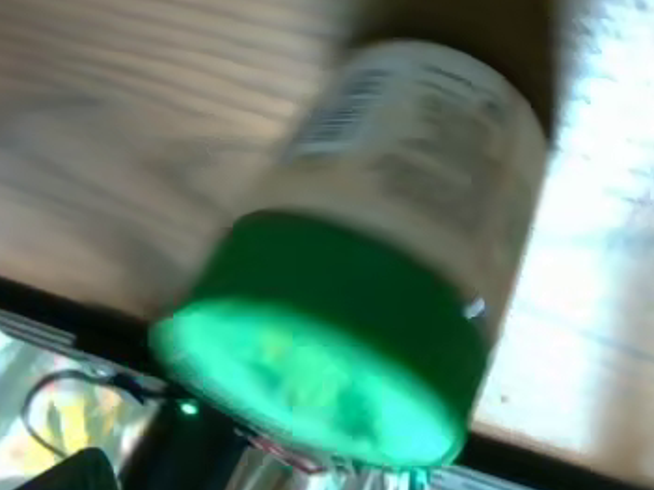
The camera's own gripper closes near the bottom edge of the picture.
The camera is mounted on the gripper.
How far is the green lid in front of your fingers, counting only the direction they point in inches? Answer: roughly 0.7 in
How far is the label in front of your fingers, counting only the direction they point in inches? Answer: roughly 2.0 in
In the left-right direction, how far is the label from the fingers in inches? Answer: right by 0.1 in
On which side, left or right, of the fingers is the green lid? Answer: left
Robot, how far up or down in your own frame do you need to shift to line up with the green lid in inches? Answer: up by 0.6 in
